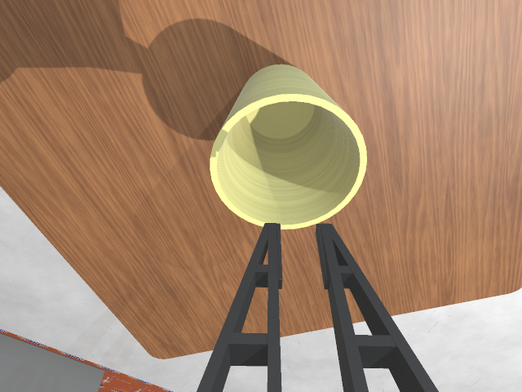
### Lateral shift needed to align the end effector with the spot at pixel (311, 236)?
Roughly 2.5 cm to the right for the spot at pixel (311, 236).

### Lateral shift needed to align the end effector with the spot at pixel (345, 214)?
Roughly 4.9 cm to the right for the spot at pixel (345, 214).

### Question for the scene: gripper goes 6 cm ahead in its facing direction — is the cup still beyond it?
Yes

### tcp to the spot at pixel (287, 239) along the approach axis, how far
Approx. 12.2 cm.

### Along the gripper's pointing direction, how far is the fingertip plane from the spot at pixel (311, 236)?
It's 12.2 cm.

